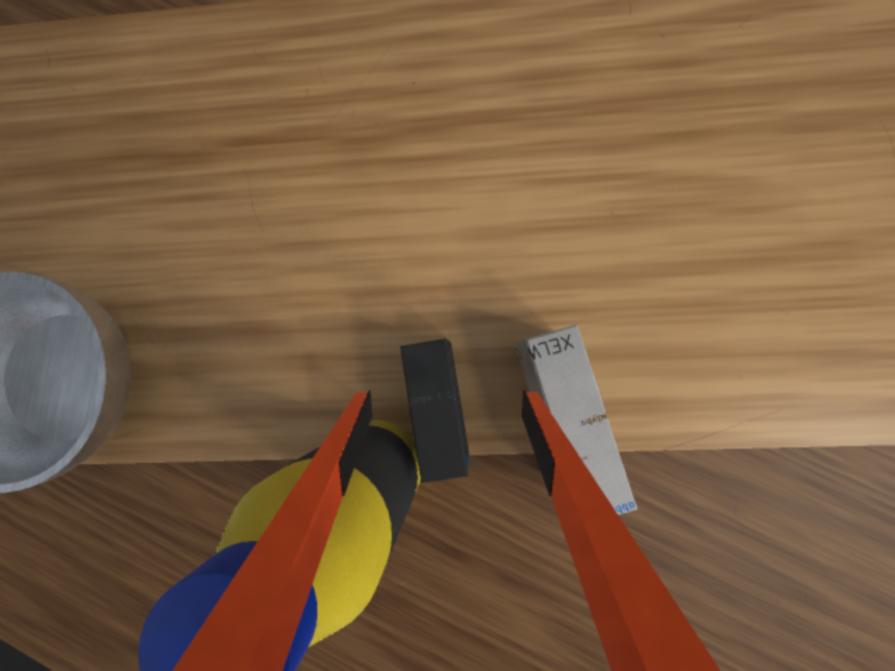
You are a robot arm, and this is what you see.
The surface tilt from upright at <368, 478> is 0 deg.
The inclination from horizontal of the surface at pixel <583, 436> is 0 deg.
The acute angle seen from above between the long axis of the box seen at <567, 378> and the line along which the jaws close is 73 deg.
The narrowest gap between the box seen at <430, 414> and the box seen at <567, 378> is 1.2 inches.
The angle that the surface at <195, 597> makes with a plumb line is 90 deg.
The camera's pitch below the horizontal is 85 deg.
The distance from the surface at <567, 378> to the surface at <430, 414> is 2.2 inches.
